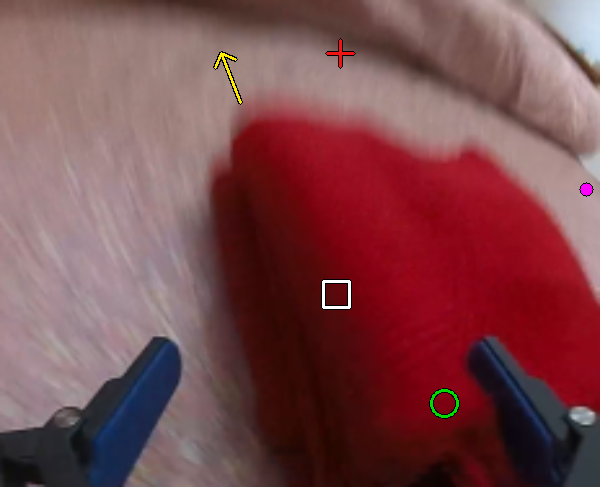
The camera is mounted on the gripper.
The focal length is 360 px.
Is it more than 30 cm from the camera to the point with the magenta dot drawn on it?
Yep
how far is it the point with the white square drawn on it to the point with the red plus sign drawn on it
37.0 cm
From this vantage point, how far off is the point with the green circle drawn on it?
9.2 cm
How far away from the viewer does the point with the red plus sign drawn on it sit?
39.5 cm
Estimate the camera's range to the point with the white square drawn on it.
12.1 cm
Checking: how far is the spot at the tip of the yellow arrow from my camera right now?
29.9 cm
